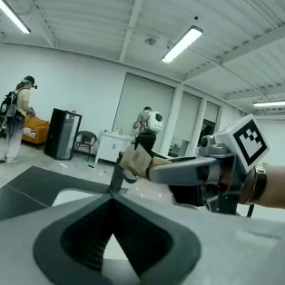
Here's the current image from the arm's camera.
pixel [181, 91] observed depth:
13 feet
spatial distance the bottle at [142, 188] to pixel [145, 135]:
9 feet
pixel [171, 37]–pixel [83, 30] distance:
6 feet
pixel [171, 37] depth estimate:
7 feet
